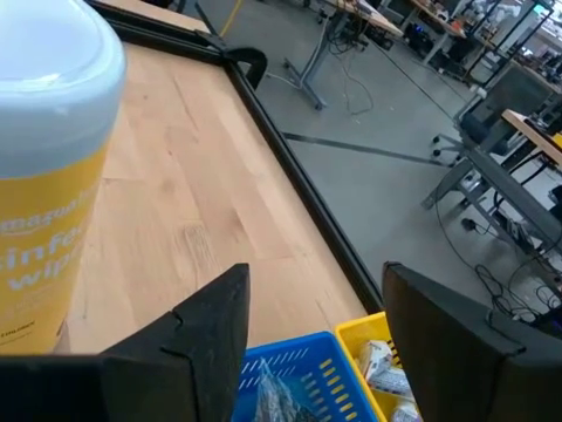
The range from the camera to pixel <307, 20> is 4.85 metres.
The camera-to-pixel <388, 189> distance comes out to 2.67 metres.
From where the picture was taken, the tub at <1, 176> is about 0.12 metres away.
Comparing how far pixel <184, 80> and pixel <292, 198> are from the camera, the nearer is pixel <292, 198>.
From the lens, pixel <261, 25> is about 3.85 metres away.
